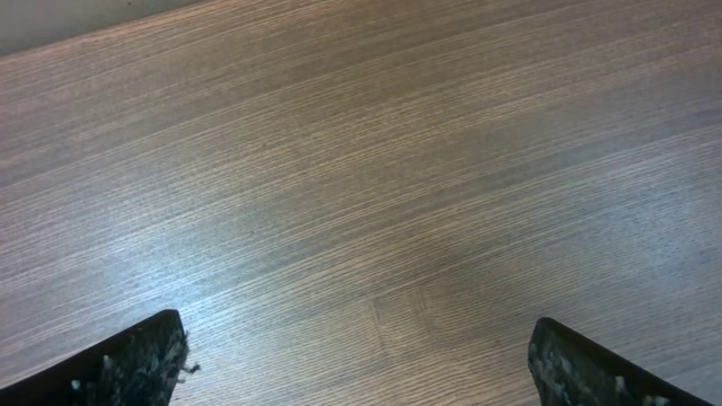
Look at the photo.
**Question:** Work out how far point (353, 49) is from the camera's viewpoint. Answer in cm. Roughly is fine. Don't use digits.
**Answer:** Thirty-one centimetres

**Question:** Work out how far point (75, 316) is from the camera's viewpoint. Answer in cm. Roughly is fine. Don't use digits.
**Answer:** Twenty-seven centimetres

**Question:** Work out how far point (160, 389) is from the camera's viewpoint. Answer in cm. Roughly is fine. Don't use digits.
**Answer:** Eight centimetres

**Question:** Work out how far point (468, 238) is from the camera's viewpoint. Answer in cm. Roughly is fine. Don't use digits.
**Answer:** Twenty-eight centimetres

